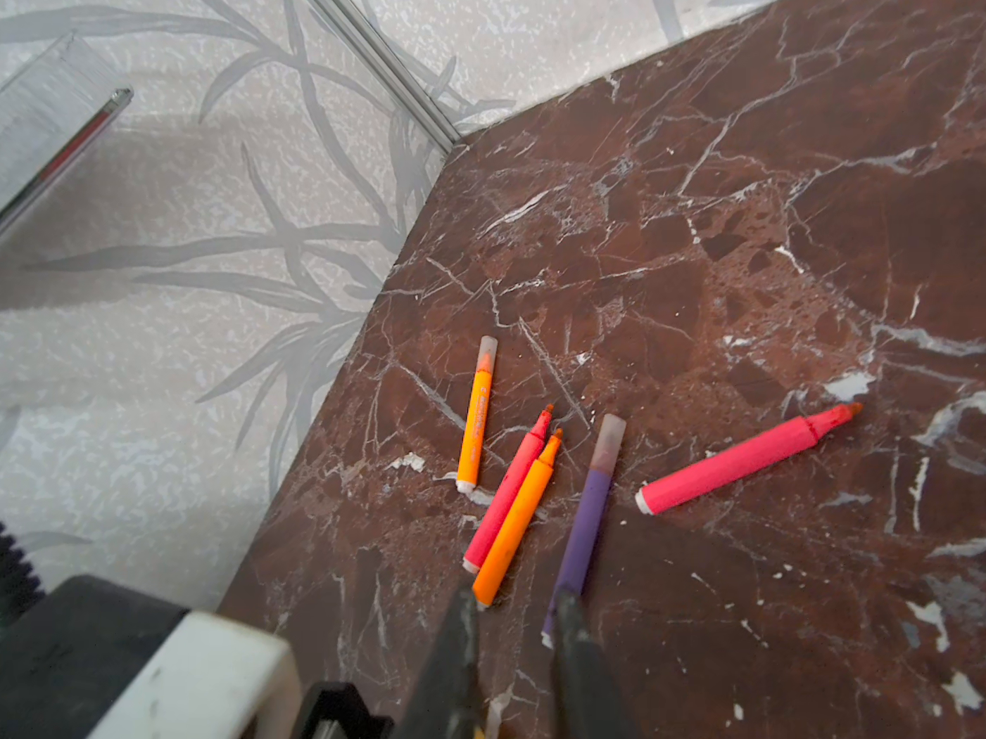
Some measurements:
Question: which object is closer to the fingertips, the purple pen at pixel (574, 567) or the orange pen at pixel (471, 453)? just the name please.
Answer: purple pen

Question: Which 3D move takes the purple pen at pixel (574, 567) to the translucent pen cap at pixel (611, 427), stated as camera left/right, up/down and forward/back distances? Measure in centimeters. Count right and up and forward as positive.
Answer: 2.9, 7.2, 3.1

